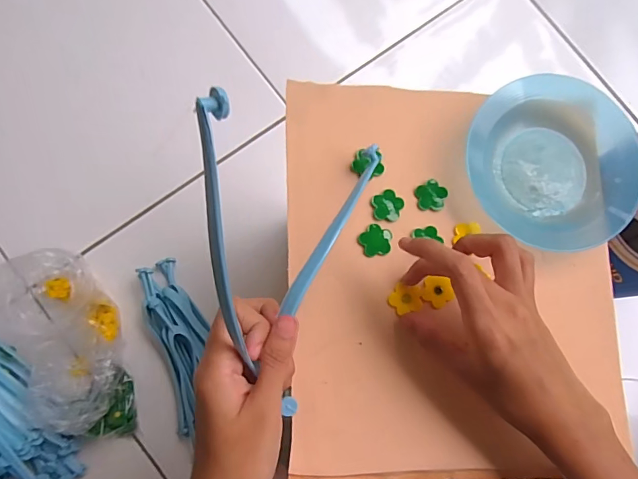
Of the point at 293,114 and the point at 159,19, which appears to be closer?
the point at 293,114

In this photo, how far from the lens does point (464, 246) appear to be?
10.43 inches

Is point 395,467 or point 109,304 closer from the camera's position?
point 395,467

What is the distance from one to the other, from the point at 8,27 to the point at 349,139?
0.675 meters

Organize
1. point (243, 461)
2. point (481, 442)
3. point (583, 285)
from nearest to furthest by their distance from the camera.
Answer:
point (243, 461)
point (481, 442)
point (583, 285)

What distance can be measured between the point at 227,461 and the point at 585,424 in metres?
0.202

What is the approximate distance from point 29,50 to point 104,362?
54.8 cm

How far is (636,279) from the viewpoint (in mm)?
439

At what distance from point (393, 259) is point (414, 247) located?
54mm

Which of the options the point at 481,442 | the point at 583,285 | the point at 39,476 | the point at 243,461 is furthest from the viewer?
the point at 39,476

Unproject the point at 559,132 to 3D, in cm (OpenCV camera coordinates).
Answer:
(18.7, -8.2, 31.5)

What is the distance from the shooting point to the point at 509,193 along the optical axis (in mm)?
305

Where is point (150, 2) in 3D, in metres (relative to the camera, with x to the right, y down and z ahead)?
(-0.286, -0.406, 0.790)

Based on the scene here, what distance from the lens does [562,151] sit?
31.3 cm

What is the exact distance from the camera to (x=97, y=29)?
2.562 feet

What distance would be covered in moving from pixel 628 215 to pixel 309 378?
253mm

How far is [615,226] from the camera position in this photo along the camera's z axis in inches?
11.28

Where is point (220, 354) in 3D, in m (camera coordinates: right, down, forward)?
(-0.052, 0.062, 0.228)

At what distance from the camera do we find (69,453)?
0.484 meters

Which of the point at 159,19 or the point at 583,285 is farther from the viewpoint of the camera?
the point at 159,19

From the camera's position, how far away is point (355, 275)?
11.82 inches

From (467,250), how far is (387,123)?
11.4 cm

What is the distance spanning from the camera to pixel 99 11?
0.770 meters
